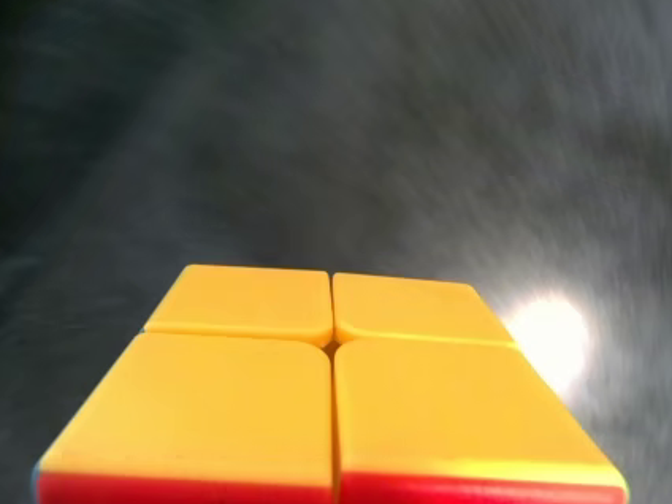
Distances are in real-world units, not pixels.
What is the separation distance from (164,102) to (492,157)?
0.143 meters

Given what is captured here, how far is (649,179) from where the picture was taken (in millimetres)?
218

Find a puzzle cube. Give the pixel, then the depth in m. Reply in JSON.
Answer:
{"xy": [344, 425], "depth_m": 0.057}

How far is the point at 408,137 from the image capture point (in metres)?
0.222

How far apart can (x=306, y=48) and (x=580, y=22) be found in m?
0.115

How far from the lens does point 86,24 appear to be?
0.227 meters

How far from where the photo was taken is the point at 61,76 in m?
0.226

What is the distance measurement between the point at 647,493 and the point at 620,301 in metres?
0.081

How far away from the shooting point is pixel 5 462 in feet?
0.742

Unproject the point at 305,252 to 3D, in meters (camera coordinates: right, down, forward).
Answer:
(-0.013, 0.000, 0.223)

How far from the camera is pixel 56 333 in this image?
0.226 metres

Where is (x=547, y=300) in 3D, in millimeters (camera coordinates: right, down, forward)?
(89, 20, 219)

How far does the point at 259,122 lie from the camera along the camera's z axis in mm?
224

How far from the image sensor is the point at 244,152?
0.224m

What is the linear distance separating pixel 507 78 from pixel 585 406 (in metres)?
0.142
